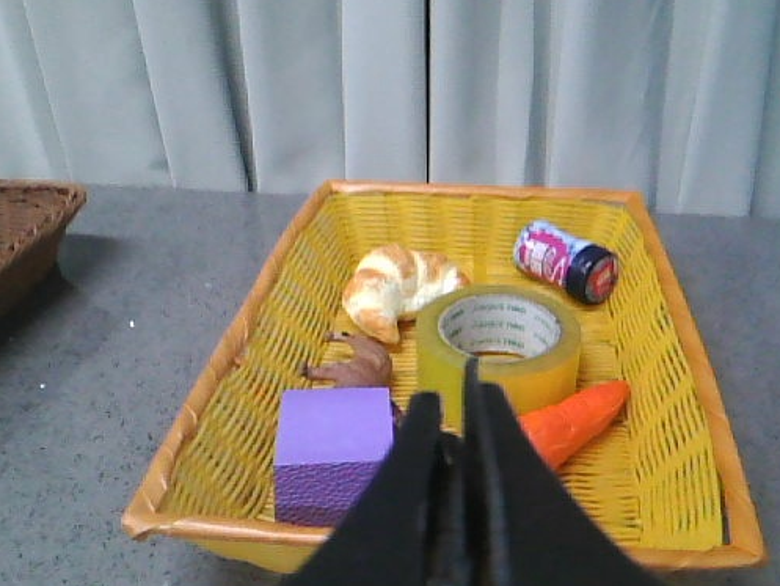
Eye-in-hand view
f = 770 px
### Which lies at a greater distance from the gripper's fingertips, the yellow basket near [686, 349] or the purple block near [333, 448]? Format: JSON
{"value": "yellow basket"}

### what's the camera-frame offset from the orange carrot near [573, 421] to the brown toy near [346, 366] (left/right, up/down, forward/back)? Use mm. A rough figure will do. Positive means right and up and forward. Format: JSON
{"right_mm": -140, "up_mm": 25, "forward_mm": 45}

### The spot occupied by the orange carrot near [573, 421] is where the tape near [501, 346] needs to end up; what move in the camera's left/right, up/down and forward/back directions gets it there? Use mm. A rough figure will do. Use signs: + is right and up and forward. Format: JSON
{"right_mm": 35, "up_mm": -30, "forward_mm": -103}

